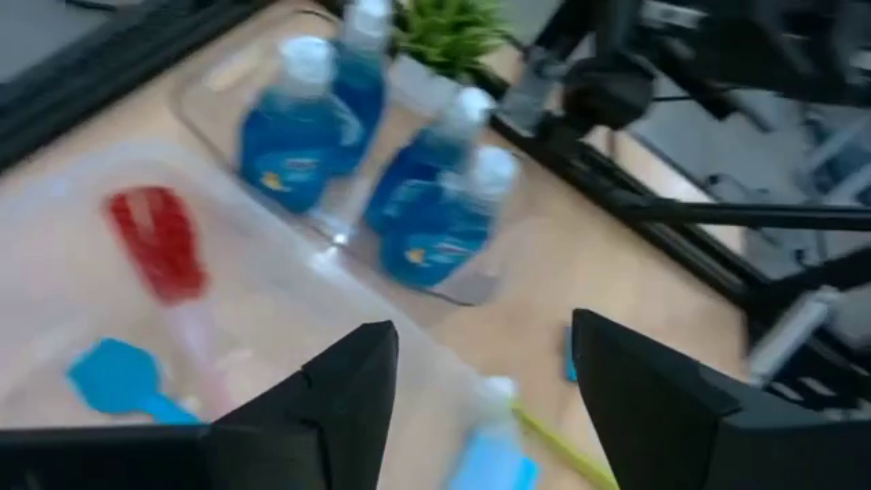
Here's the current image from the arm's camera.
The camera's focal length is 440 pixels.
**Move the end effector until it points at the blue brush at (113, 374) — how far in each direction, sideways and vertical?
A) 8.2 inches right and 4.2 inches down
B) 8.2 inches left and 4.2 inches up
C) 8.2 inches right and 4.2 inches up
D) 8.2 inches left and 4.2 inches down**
D) 8.2 inches left and 4.2 inches down

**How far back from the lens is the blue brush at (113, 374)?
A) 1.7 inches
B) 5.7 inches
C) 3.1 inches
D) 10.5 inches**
D) 10.5 inches

